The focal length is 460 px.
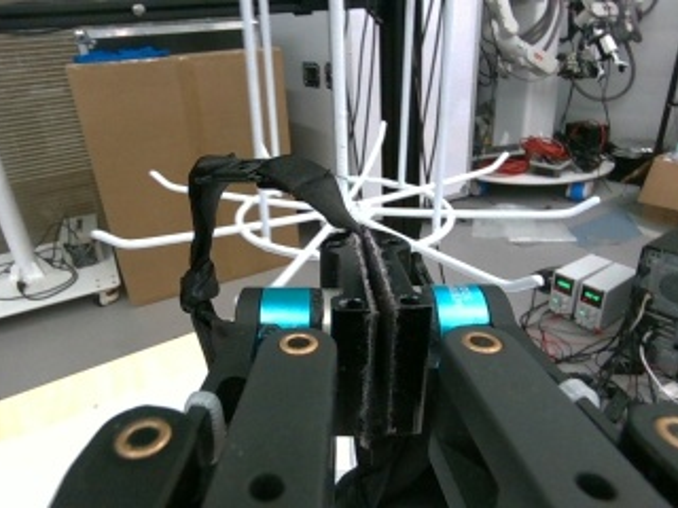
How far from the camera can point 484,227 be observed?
240.3 cm

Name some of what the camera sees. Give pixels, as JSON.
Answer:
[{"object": "black fabric strap", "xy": [282, 176]}]

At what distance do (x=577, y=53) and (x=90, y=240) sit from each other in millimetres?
2665

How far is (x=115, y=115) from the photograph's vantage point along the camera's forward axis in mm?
1514

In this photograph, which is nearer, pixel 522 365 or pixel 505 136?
pixel 522 365

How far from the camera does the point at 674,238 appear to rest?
1305 mm

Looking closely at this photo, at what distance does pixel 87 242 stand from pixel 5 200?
33.9 centimetres

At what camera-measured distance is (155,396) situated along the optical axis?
41.5 centimetres

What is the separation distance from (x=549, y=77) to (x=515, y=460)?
10.188 feet

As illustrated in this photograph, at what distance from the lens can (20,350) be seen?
5.212 ft

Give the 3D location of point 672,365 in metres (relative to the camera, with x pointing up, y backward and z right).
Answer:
(-0.309, -1.324, 0.924)

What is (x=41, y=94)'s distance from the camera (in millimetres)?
1830

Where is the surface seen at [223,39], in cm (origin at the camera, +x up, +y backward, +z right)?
(85.9, -180.5, -46.2)

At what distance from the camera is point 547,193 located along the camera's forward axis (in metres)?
2.792

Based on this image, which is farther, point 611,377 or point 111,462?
point 611,377

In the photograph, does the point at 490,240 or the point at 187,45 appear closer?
the point at 187,45

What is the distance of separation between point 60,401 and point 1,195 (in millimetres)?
1633

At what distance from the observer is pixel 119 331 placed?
1672 millimetres
